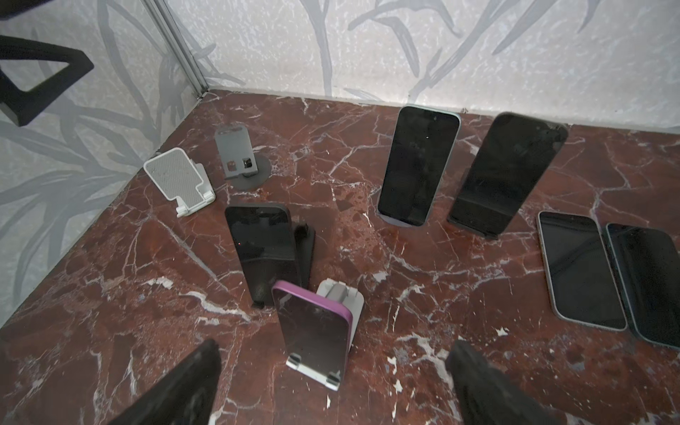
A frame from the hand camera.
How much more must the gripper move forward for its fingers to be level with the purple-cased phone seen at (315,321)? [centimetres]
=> 8.1 centimetres from the fingertips.
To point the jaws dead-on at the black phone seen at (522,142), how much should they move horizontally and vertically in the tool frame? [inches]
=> Aligning the claw with the black phone seen at (522,142) in the tool frame takes 8.7 inches to the right and 1.3 inches up.
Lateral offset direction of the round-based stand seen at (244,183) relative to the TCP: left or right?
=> Left, no doubt.
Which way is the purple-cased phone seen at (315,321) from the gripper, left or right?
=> For the purple-cased phone seen at (315,321), it's left.
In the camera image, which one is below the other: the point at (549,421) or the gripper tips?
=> In the camera image, the point at (549,421) is below the gripper tips.
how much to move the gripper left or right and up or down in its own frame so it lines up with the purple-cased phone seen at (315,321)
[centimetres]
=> Move the gripper 1.1 centimetres to the left and 7.8 centimetres down.
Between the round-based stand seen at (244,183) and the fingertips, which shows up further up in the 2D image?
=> In the 2D image, the round-based stand seen at (244,183) appears further up.
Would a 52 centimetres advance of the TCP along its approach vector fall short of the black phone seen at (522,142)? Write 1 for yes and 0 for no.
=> 0
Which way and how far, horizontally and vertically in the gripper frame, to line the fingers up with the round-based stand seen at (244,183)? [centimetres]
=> In the gripper frame, pointing the fingers straight at the round-based stand seen at (244,183) calls for a shift of 16.4 centimetres to the left and 7.3 centimetres down.
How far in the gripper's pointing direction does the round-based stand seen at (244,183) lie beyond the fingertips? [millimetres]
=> The round-based stand seen at (244,183): 384 millimetres.
